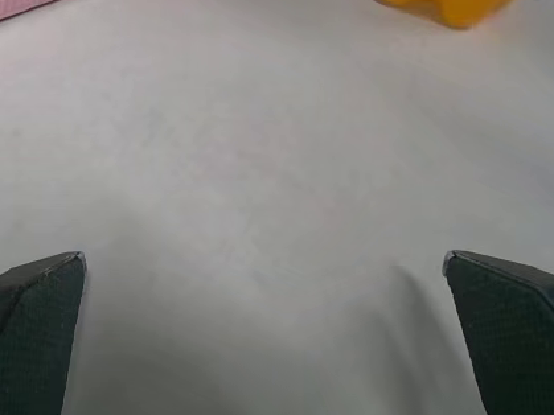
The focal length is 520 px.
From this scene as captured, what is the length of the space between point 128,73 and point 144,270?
6.8 centimetres

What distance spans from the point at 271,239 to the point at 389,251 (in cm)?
2.8

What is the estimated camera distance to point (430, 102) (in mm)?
165

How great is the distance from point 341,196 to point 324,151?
0.051 feet

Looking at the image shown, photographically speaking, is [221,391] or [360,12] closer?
[221,391]

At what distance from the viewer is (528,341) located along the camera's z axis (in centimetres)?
7.8

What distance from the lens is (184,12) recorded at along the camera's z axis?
174mm

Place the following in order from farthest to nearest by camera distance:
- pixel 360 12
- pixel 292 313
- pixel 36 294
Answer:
pixel 360 12 > pixel 292 313 > pixel 36 294

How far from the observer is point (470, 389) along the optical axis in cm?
10.6

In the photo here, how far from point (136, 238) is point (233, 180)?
30 mm

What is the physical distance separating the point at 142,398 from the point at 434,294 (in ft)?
0.225

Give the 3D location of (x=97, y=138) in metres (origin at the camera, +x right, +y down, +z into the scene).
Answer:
(-0.045, -0.018, 0.129)

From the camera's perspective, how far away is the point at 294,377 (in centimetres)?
9.9

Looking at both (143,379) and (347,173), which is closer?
(143,379)

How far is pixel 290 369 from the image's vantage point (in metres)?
0.100

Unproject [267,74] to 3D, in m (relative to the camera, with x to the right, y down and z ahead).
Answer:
(-0.003, -0.039, 0.159)

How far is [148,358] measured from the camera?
9.3 centimetres

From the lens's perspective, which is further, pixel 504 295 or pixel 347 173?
pixel 347 173

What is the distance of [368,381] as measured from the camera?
10.2 cm

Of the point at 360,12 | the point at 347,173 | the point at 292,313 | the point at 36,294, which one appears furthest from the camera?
the point at 360,12

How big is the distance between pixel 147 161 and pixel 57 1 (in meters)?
0.078

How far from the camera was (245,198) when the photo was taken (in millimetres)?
126

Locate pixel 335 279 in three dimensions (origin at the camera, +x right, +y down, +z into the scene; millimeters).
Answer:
(13, 16, 116)
